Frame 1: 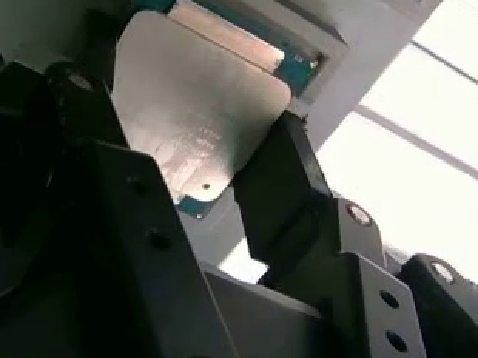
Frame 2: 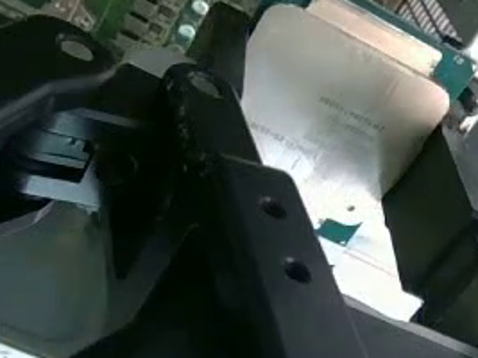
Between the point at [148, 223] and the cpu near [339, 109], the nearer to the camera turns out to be the point at [148, 223].
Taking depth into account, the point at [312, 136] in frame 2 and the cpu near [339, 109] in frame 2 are 0.8 cm apart.
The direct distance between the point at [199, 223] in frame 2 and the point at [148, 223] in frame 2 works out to 1.9 cm.
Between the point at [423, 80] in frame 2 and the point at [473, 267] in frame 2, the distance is 4.1 cm.
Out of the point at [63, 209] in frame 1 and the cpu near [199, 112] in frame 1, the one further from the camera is the cpu near [199, 112] in frame 1.
